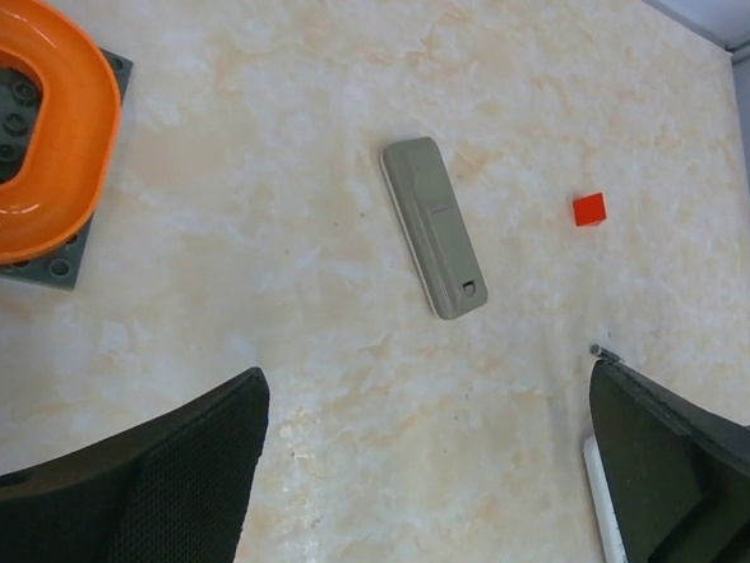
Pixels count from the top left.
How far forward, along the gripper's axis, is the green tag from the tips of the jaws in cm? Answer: No green tag in this image.
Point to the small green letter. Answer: No small green letter visible.
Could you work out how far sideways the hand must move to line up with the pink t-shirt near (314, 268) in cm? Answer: Pink t-shirt not visible.
Need to know: does aligning with the small red cube near (588, 207) require a leftward move of the jaws? Answer: No.
At which pixel can you see the dark studded plate, and how far away, in cm? Answer: (1, 141), 25.4cm
